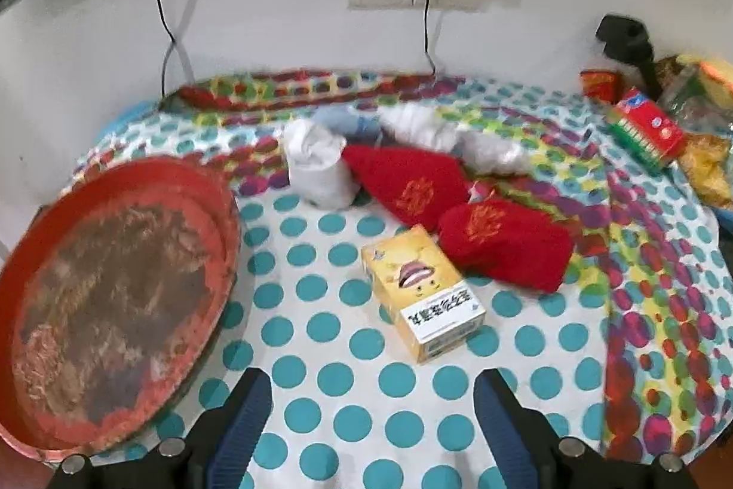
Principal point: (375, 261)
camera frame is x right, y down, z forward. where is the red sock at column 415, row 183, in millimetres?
[35, -71, 284]

